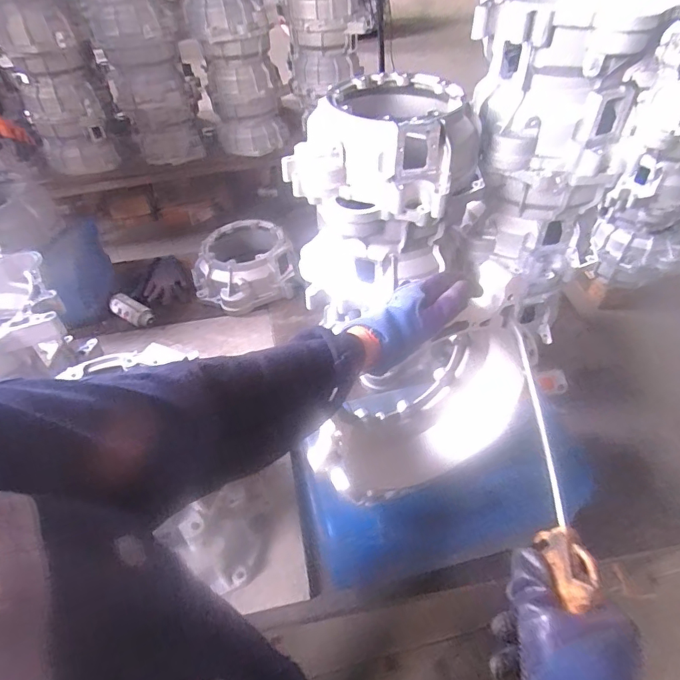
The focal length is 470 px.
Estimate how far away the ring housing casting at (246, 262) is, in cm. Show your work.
Edges: (191, 272), (299, 273)
True size ≈ 32.4 cm
Apparent size = √((299 - 191)² + (273 - 272)²) = 108 px
Distance = focal length · true size / apparent size = 470 · 32.4 / 108 = 141.0 cm
